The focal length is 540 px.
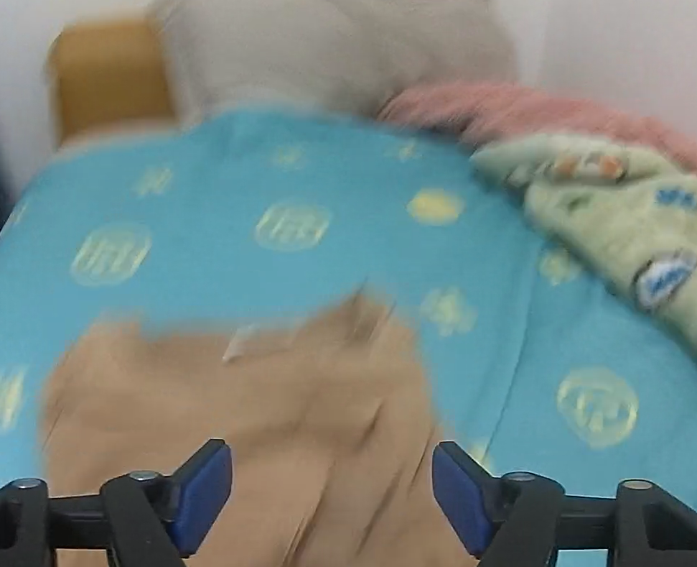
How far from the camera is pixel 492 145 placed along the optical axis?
67.1 cm

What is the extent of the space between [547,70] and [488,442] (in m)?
1.137

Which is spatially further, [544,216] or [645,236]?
[544,216]

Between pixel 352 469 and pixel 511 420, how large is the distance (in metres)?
0.132

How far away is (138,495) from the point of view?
0.088 meters

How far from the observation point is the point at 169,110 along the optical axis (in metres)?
0.847

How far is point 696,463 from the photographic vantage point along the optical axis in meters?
0.320

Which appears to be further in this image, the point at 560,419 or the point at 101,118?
the point at 101,118

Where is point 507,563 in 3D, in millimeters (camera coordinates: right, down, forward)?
(23, 40, 67)

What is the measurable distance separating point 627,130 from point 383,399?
51.1cm

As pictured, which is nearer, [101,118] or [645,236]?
[645,236]

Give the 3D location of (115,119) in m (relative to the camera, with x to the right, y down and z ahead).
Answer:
(-0.400, -0.291, 0.839)

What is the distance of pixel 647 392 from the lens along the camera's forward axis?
383 mm

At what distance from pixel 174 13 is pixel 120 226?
511 millimetres

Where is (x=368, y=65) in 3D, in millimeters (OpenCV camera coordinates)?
(35, -370, 854)

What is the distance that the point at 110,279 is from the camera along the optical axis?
1.356ft

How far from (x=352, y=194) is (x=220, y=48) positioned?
40.3cm

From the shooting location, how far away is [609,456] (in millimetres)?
325

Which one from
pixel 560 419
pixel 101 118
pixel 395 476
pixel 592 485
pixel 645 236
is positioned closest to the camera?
pixel 395 476

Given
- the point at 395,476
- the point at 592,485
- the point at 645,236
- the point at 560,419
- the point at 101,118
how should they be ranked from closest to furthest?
the point at 395,476 < the point at 592,485 < the point at 560,419 < the point at 645,236 < the point at 101,118

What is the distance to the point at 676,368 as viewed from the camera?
403 millimetres

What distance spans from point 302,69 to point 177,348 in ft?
2.032

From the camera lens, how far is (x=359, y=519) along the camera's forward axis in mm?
230
